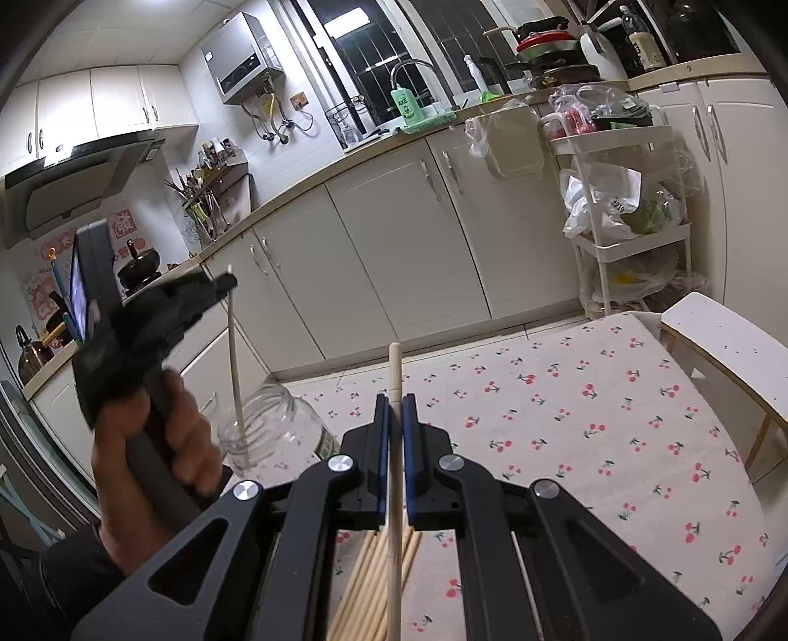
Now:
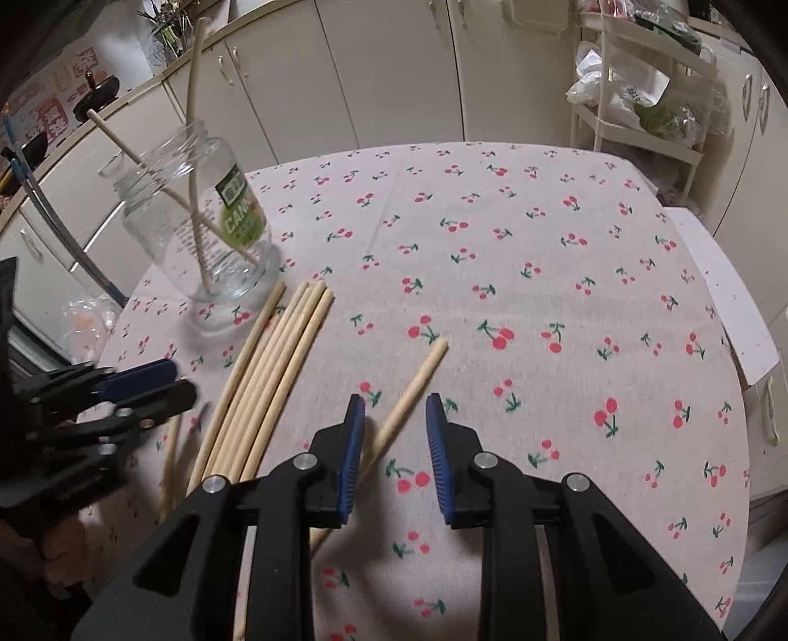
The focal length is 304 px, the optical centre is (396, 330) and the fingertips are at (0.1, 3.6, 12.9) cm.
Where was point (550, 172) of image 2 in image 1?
[568, 364]
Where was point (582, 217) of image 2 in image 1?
[599, 402]
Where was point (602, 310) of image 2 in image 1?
[620, 483]
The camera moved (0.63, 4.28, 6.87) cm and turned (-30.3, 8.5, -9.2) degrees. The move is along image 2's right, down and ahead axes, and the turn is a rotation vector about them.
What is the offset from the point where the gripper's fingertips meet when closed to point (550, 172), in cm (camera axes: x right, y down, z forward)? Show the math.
In image 1: (568, 364)
Lens distortion: too large to triangulate
Estimated depth ≈ 20.1 cm
Right of the camera ≈ 12.6 cm
Down from the camera ≈ -12.9 cm
Offset = (right, down, depth) - fingertips = (12.6, -12.9, 20.1) - (0.1, 3.6, 12.9) = (12.5, -16.5, 7.2) cm
Would closing now pinch that exact spot? no
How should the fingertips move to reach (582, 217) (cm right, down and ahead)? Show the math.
In image 1: (599, 402)
Lens distortion: too large to triangulate
Estimated depth ≈ 17.1 cm
Right of the camera ≈ 12.9 cm
Down from the camera ≈ -7.8 cm
Offset = (right, down, depth) - fingertips = (12.9, -7.8, 17.1) - (0.1, 3.6, 12.9) = (12.8, -11.4, 4.2) cm
Would closing now pinch that exact spot? no
